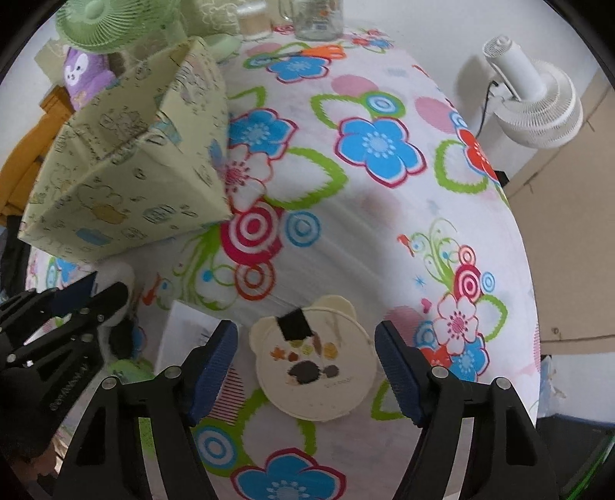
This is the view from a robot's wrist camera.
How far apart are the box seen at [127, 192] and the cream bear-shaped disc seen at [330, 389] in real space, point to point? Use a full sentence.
Measured point to point, the box seen at [127, 192] and the cream bear-shaped disc seen at [330, 389] are 16.5 centimetres apart.
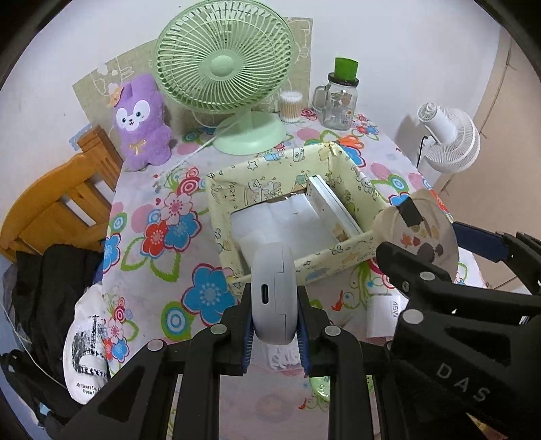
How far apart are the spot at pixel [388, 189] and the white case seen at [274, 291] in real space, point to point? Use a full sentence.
Measured point to point, the spot at pixel [388, 189] and the white case seen at [274, 291] are 37.4 centimetres apart.
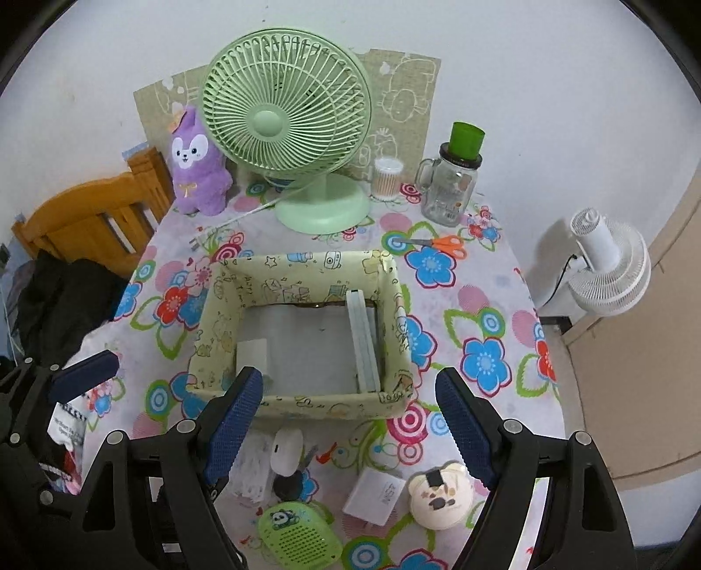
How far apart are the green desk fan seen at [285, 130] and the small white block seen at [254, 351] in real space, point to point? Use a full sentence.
Measured point to point, the green desk fan seen at [285, 130] and the small white block seen at [254, 351] are 25.1 centimetres apart.
